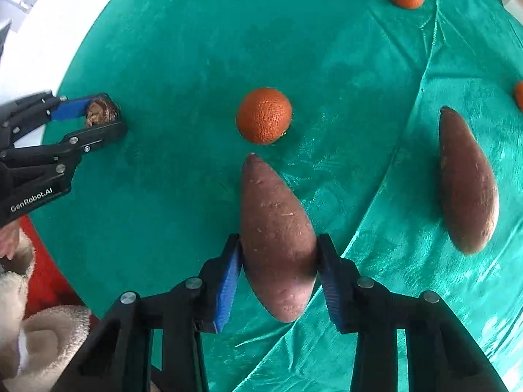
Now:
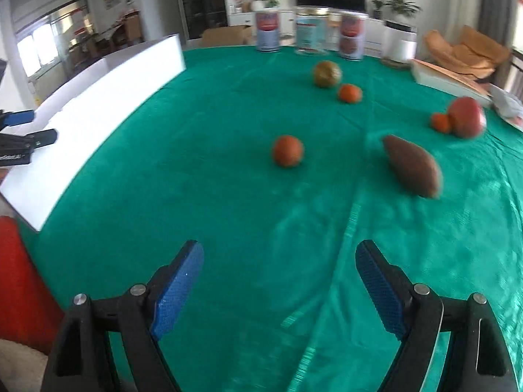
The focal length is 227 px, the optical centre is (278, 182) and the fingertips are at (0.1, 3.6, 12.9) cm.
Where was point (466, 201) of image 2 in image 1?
[504, 246]
